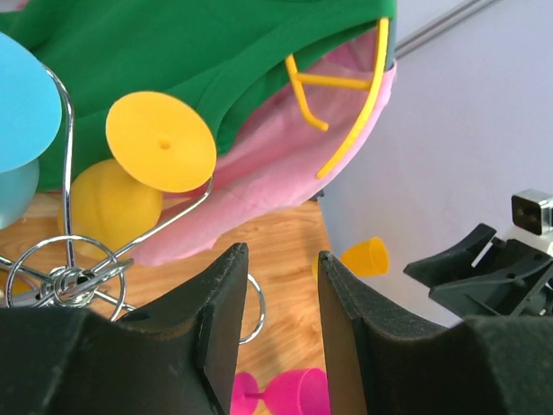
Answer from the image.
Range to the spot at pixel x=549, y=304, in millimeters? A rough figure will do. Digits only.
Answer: 377
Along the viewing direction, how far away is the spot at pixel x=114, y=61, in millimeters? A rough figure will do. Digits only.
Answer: 351
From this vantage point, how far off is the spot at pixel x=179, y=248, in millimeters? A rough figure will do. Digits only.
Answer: 386
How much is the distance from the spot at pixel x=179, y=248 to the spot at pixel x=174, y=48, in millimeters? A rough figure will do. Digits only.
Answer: 201
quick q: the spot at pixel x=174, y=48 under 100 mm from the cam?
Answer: No.
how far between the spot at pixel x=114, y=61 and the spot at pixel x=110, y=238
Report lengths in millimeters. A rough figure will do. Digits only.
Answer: 183
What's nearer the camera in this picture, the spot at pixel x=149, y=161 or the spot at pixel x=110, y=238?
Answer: spot at pixel x=149, y=161
